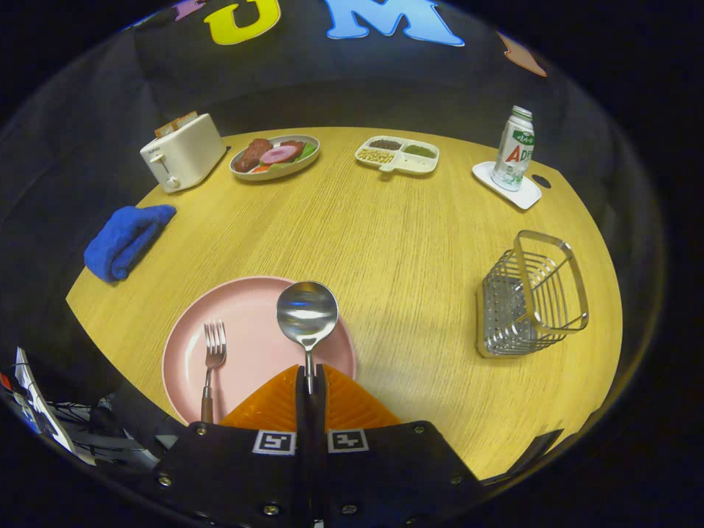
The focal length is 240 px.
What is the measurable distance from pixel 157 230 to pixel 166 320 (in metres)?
0.232

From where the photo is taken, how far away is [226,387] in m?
0.187

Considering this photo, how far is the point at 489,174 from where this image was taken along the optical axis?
392 millimetres

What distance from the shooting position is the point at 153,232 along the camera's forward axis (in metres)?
0.331

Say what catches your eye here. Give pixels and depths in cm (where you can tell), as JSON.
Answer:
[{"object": "divided snack tray", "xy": [397, 155], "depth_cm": 43.6}, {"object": "fork", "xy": [212, 359], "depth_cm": 20.0}, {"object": "folded blue cloth", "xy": [125, 240], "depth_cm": 27.7}, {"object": "white toaster", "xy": [182, 152], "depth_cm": 36.5}, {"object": "metal spoon", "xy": [306, 314], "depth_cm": 15.1}, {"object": "bottle", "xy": [513, 149]}]

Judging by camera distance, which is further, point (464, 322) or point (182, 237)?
point (182, 237)

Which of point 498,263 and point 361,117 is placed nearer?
point 498,263

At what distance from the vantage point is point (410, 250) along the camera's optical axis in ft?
0.971

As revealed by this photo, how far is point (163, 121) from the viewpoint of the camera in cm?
63.7

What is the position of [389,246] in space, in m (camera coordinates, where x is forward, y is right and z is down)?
(0.303, 0.048, -0.026)

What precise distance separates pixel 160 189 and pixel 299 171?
421 mm

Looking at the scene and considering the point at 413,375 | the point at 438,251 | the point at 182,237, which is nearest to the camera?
the point at 413,375

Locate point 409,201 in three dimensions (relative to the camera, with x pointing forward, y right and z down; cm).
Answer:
(36.0, 9.3, -11.2)

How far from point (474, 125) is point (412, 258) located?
0.544 metres

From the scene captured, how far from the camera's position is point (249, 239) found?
1.064 ft

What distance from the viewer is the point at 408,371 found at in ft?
0.663

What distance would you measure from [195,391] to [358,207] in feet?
1.153

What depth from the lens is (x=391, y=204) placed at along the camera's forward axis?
1.170 feet
